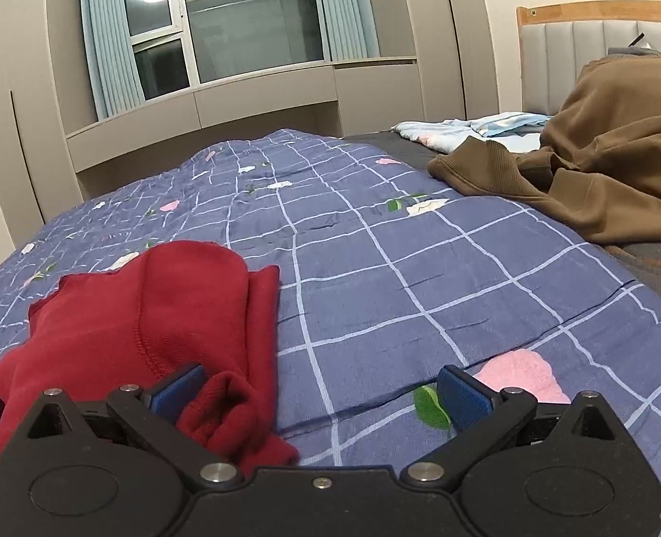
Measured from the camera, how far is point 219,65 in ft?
6.597

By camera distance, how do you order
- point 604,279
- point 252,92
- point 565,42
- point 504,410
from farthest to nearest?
point 252,92
point 565,42
point 604,279
point 504,410

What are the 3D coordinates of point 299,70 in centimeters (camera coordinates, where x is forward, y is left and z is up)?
(151.7, 14.4, 96.3)

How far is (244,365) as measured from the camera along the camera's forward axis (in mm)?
159

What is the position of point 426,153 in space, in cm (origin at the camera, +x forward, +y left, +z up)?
(80.6, -23.2, 28.1)

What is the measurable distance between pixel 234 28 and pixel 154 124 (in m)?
1.099

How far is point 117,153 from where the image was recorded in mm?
1432

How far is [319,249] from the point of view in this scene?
0.958 feet

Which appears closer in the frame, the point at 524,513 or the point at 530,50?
the point at 524,513

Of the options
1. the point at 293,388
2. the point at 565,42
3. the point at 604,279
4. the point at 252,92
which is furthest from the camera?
the point at 252,92

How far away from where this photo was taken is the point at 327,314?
8.17 inches

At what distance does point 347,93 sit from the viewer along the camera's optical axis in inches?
63.98

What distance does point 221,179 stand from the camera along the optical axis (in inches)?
27.80

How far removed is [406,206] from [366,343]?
0.687ft

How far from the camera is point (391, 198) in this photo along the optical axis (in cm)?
38.1

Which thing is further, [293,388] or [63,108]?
[63,108]

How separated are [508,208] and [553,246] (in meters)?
0.072

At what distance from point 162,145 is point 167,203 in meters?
1.176

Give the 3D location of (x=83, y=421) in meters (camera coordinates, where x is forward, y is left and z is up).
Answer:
(0.062, 0.058, -0.035)

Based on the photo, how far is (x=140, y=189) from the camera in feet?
3.028

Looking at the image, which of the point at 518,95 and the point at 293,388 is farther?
the point at 518,95

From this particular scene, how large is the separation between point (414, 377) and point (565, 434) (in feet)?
0.309

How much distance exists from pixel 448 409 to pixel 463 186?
0.995 ft
